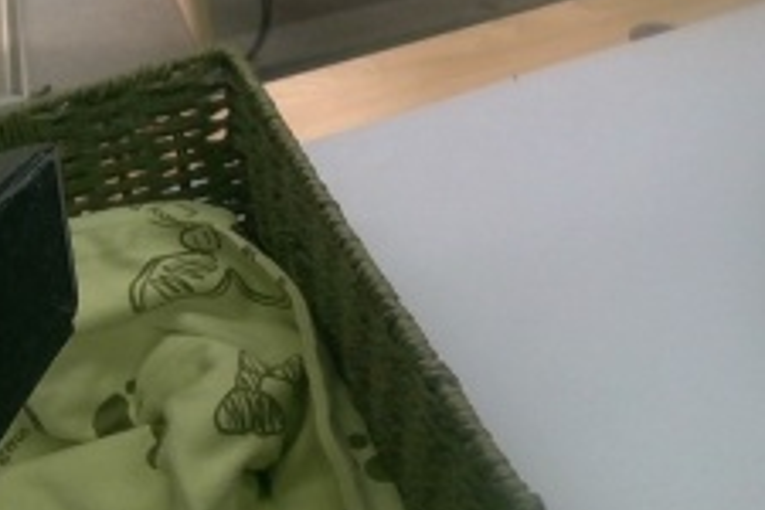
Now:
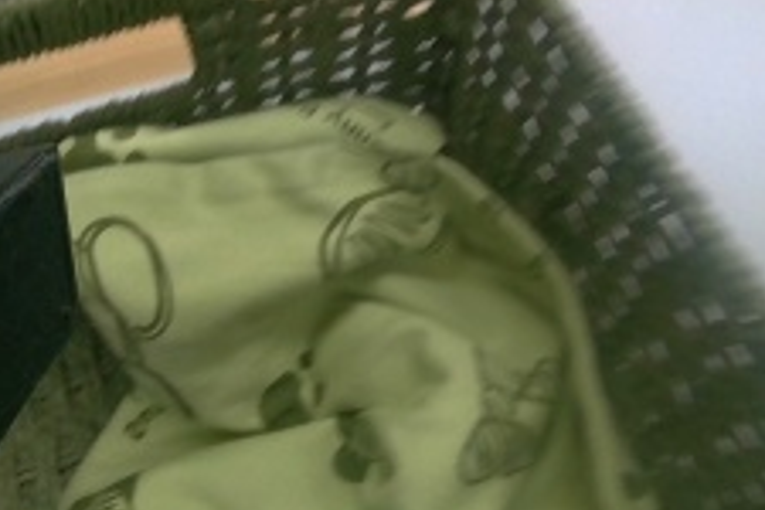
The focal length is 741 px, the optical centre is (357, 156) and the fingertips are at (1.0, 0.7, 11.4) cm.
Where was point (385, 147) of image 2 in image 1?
[180, 221]
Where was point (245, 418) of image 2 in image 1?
[83, 430]
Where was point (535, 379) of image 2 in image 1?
[281, 367]
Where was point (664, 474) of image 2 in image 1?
[372, 423]
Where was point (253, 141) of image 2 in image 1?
[90, 226]
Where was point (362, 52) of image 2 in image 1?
[182, 170]
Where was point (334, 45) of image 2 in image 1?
[159, 165]
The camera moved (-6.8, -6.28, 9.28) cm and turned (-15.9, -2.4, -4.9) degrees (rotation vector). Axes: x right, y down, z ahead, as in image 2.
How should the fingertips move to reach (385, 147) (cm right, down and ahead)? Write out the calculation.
Match in image 1: (180, 221)
Lens distortion: small
Corrected for the turn = (180, 221) rotated by (15.9, 2.4, 4.9) degrees = (214, 0)
Shift in x = 214 - 385 = -171 px
Pixels from centre = 214 - 357 = -143 px
Depth = (focal length * move right - pixels from centre * move ahead) / shift = (741 * (-6.8) - (-143) * 9.28) / (-171) = (-5038.8 - (-1327.04)) / (-171) = -3711.76 / (-171) = 21.7 cm
Right of the camera = (x - centre x) * depth / focal length = (385 - 357) * 21.7 / 741 = 0.8 cm
Down from the camera = (y - centre y) * depth / focal length = (147 - 156) * 21.7 / 741 = -0.3 cm
From the fingertips = (right, down, depth) - fingertips = (0.8, -0.3, 21.7) - (1.0, 0.7, 11.4) = (-0.2, -1.0, 10.3) cm
Between the fingers? no
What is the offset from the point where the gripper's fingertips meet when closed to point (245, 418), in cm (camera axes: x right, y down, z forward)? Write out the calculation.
Match in image 1: (83, 430)
Lens distortion: small
Corrected for the turn = (83, 430) rotated by (15.9, 2.4, 4.9) degrees = (120, 190)
Shift in y = 190 - 418 = -228 px
Pixels from centre = 190 - 156 = 34 px
Depth = (focal length * move down - pixels from centre * move ahead) / shift = (741 * (-6.28) - 34 * 9.28) / (-228) = (-4653.48 - 315.52) / (-228) = -4969 / (-228) = 21.8 cm
Right of the camera = (x - centre x) * depth / focal length = (245 - 357) * 21.8 / 741 = -3.3 cm
Down from the camera = (y - centre y) * depth / focal length = (418 - 156) * 21.8 / 741 = 7.7 cm
From the fingertips = (right, down, depth) - fingertips = (-3.3, 7.7, 21.8) - (1.0, 0.7, 11.4) = (-4.3, 7.0, 10.4) cm
Between the fingers? no
